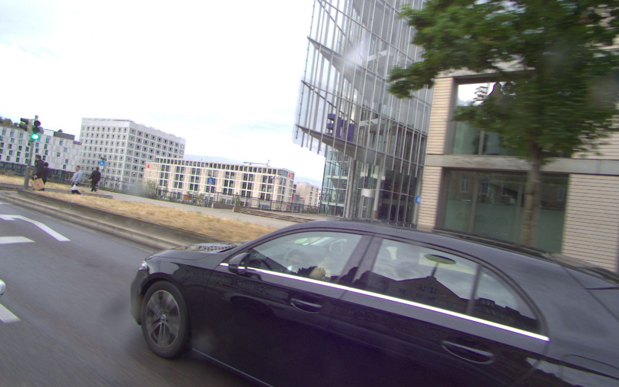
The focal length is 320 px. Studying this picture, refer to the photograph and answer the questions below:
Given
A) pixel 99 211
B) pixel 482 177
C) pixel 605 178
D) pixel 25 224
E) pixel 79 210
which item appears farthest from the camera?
pixel 482 177

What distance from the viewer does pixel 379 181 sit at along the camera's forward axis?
114 feet

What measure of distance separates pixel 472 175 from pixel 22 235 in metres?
15.6

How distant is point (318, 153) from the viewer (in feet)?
103

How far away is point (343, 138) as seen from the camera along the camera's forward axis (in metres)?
32.3

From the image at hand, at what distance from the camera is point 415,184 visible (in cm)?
4008

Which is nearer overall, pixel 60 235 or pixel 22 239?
pixel 22 239

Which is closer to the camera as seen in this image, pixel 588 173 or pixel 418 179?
pixel 588 173

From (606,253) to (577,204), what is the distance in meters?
1.73

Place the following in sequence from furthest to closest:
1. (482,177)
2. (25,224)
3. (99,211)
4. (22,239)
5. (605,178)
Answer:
(482,177) > (605,178) > (99,211) > (25,224) > (22,239)

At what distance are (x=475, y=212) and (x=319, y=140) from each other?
64.0ft

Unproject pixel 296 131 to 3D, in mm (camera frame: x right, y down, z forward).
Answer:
(-1068, -5096, 27693)

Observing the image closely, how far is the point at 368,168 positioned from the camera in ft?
130

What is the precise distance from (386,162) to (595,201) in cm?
2574

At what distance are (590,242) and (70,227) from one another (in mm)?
15799

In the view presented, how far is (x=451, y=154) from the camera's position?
13665 mm

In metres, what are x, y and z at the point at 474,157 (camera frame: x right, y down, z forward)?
(6.55, -1.37, 12.85)

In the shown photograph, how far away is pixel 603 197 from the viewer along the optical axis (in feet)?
35.4

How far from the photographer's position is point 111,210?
32.5 feet

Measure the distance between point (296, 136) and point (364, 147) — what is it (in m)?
8.59

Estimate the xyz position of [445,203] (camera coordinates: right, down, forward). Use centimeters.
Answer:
(570, 42, 1360)

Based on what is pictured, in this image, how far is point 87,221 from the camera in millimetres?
8887

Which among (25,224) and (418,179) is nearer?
(25,224)
